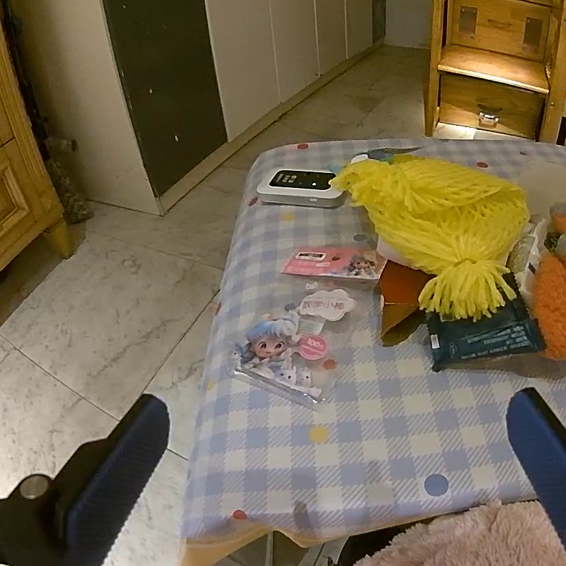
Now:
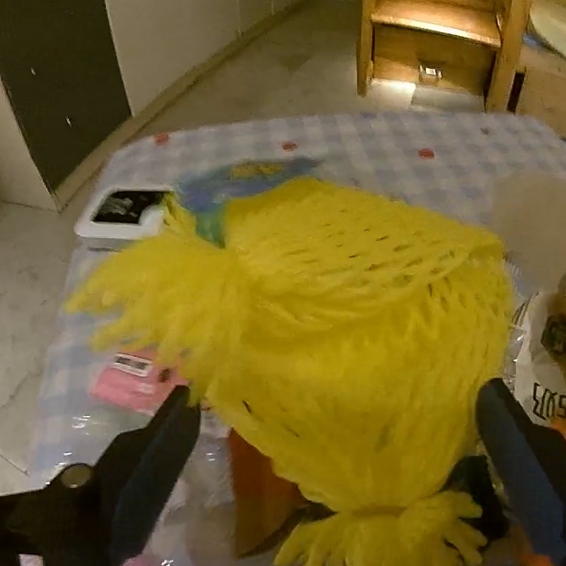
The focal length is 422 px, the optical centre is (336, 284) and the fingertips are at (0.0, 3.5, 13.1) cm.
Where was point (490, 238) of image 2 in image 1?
[515, 187]
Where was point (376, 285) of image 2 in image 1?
[459, 188]
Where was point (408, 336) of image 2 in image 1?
[475, 219]
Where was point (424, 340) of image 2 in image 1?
[481, 221]
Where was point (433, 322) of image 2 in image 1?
[485, 216]
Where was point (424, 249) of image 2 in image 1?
[480, 181]
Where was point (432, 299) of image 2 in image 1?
[484, 204]
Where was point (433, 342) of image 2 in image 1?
[485, 217]
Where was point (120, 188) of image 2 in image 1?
[284, 169]
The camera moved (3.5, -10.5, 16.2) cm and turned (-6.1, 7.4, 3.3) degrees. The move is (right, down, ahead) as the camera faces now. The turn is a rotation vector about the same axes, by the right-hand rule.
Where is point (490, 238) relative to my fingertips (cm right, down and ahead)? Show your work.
In image 1: (515, 187)
Lens distortion: too large to triangulate
Depth ≈ 17.5 cm
Right of the camera ≈ 6.7 cm
Down from the camera ≈ -2.0 cm
Offset = (right, down, depth) − fingertips = (6.7, -2.0, 17.5) − (0.0, 3.5, 13.1) = (6.7, -5.5, 4.4) cm
Between the fingers? no
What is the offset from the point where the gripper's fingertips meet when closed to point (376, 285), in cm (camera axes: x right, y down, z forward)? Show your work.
In image 1: (459, 188)
Lens distortion: small
Without the rotation = (459, 188) rotated by (6.1, -7.4, -3.3) degrees = (398, 137)
Parallax in y = 137 − 285 = -148 px
Pixels from centre = 137 − 284 = -147 px
Depth = (focal length × move down − pixels from centre × move ahead) / parallax = (422 × (-10.5) − (-147) × 16.2) / (-148) = (-4431 − (-2381.4)) / (-148) = -2049.6 / (-148) = 13.8 cm
Right of the camera = (x − centre x) × depth / focal length = (376 − 336) × 13.8 / 422 = 1.3 cm
Down from the camera = (y − centre y) × depth / focal length = (285 − 284) × 13.8 / 422 = 0.0 cm
Offset = (right, down, depth) − fingertips = (1.3, 0.0, 13.8) − (0.0, 3.5, 13.1) = (1.3, -3.5, 0.7) cm
Between the fingers? no
